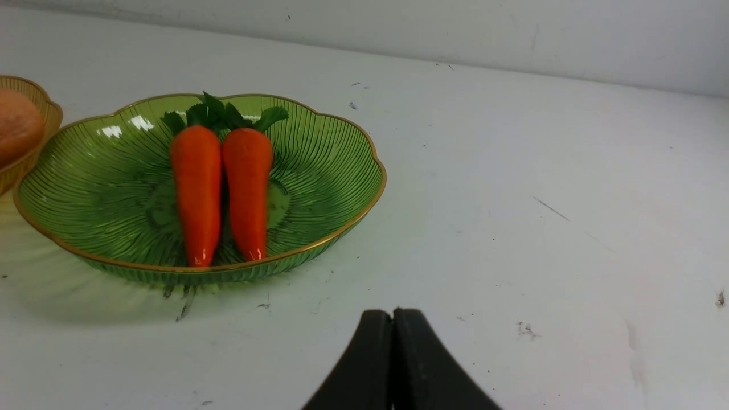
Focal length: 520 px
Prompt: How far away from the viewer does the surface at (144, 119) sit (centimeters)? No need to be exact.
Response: 45 centimeters

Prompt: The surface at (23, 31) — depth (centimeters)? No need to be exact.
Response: 70 centimeters

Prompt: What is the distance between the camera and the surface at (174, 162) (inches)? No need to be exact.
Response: 16 inches

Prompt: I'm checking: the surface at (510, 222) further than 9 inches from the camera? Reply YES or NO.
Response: YES

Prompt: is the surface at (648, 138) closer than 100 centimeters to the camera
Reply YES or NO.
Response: YES

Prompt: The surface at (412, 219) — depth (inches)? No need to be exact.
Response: 16 inches

